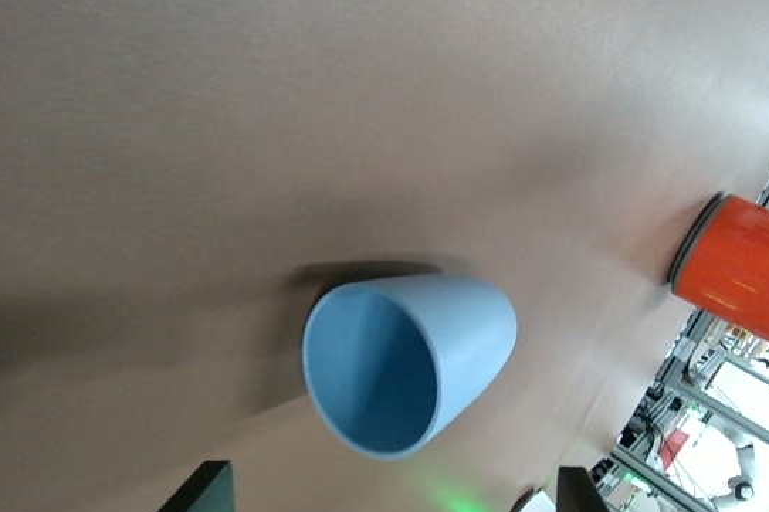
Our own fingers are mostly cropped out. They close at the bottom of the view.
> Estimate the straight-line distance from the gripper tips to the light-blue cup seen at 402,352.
The fingertips are 13.7 centimeters from the light-blue cup seen at 402,352.
